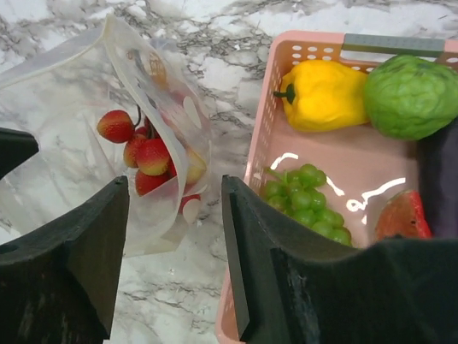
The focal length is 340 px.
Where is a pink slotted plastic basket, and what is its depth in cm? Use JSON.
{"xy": [366, 149], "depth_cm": 35.5}
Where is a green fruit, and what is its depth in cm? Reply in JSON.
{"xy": [412, 93], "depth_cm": 26.3}
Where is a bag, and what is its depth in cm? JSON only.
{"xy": [55, 96], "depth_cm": 49.4}
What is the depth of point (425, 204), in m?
0.30
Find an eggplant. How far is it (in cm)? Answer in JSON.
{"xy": [438, 151], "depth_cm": 30.0}
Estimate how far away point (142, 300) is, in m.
0.40
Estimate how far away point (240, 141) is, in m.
0.40
